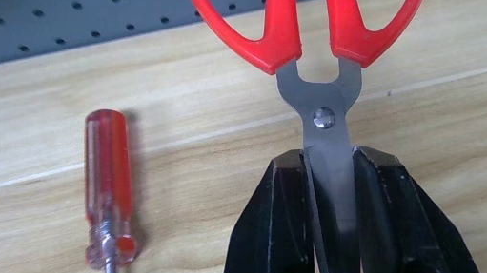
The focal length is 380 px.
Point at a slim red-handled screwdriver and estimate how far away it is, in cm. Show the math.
Pixel: (111, 185)
Edge pixels: (89, 232), (131, 232)
Size in pixels = 131 - 89 = 42 px
True size ≈ 1.9 cm
Distance = focal length * true size / size in pixels = 380 * 1.9 / 42 = 17.2 cm
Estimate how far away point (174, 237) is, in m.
0.188
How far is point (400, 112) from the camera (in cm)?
21.8
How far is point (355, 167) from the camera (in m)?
0.096
